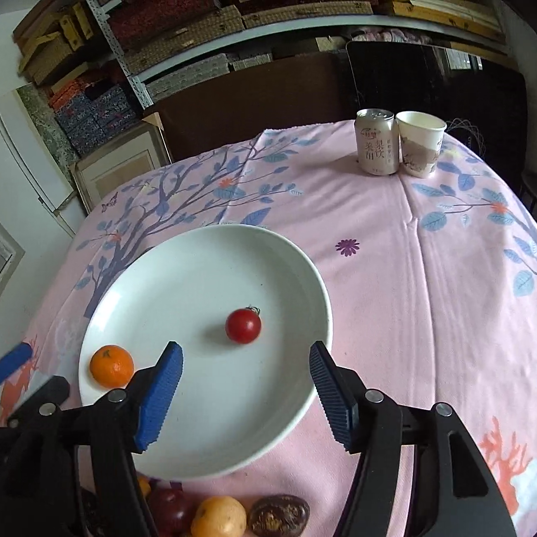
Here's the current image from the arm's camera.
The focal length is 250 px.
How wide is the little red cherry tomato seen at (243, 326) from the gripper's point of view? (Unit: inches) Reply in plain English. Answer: Edge to edge, the little red cherry tomato seen at (243, 326) spans 1.2 in.
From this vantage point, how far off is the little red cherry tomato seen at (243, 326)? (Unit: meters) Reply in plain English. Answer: The depth of the little red cherry tomato seen at (243, 326) is 0.203 m.
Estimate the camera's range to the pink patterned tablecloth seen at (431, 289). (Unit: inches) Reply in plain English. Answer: Measured from the camera, the pink patterned tablecloth seen at (431, 289) is 7.4 in away.
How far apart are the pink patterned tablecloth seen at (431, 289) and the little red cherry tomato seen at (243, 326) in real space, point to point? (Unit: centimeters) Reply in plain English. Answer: The distance from the pink patterned tablecloth seen at (431, 289) to the little red cherry tomato seen at (243, 326) is 17.3 cm.
